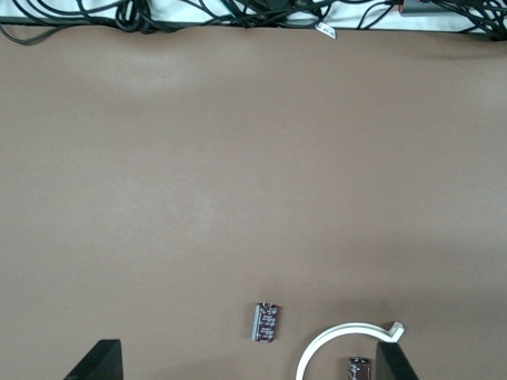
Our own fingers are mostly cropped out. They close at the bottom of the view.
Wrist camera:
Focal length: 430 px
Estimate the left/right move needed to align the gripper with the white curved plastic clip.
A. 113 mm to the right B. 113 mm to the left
A.

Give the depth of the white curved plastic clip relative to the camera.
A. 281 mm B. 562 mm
B.

